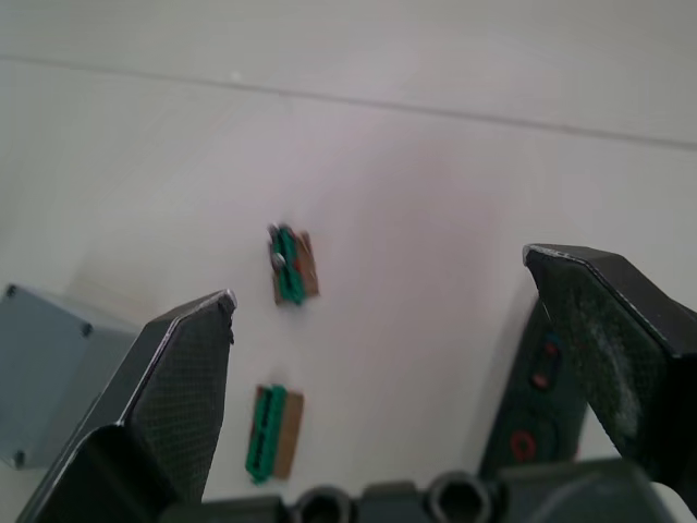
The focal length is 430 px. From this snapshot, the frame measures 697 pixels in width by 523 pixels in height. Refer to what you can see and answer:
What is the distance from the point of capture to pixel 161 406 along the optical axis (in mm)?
66

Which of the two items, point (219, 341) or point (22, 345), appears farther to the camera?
point (22, 345)

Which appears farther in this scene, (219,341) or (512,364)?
(512,364)

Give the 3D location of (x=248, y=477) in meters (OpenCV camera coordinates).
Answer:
(-0.049, 0.109, 0.215)

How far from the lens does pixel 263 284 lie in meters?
0.249

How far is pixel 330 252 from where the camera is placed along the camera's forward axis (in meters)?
0.249

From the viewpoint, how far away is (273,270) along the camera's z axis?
0.809 ft

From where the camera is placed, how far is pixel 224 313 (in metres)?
0.099

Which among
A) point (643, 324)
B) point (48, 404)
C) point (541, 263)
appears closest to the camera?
point (643, 324)

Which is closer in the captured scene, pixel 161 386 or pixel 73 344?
pixel 161 386

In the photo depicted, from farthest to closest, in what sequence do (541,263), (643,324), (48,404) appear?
(48,404), (541,263), (643,324)

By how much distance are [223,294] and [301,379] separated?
14.0cm

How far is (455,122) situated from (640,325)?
23.2 cm

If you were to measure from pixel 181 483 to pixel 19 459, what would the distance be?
7.38 inches

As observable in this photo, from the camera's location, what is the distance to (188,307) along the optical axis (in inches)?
3.54

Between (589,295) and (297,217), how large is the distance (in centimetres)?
20.2

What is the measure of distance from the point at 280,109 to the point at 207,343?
24.3cm

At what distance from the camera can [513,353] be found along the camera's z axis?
8.38 inches

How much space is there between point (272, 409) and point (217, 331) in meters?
0.140

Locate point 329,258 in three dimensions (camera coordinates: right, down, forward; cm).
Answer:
(-1.0, -0.1, 24.7)

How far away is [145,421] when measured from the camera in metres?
0.062

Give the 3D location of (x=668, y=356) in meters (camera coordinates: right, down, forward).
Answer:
(0.044, 0.013, 0.057)

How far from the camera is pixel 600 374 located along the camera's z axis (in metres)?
0.073
